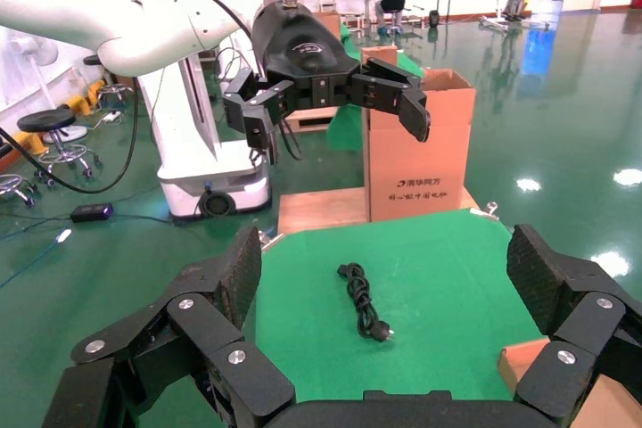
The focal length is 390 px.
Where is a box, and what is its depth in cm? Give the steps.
Location: (413, 168)
Edge pixels: (364, 146), (468, 142)
Apparent span = √((468 − 364)² + (146 − 142)²) = 104 px
Physical span ≈ 41.4 cm
Distance from the camera = focal length × physical span ÷ apparent span = 390 × 41.4 ÷ 104 = 155.2 cm
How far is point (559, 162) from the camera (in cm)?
233.3
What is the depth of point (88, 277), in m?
1.853
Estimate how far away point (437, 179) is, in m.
1.639
